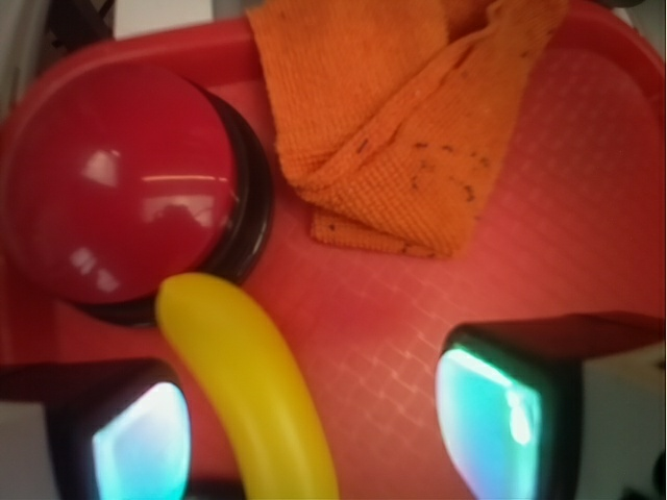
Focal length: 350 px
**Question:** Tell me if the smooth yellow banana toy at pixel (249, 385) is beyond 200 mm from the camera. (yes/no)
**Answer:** No.

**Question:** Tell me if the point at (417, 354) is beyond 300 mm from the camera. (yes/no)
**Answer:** No.

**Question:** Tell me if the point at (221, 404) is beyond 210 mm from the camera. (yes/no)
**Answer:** No.

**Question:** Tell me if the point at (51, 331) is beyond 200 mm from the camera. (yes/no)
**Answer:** No.

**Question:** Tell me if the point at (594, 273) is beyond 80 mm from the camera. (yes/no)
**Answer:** Yes.

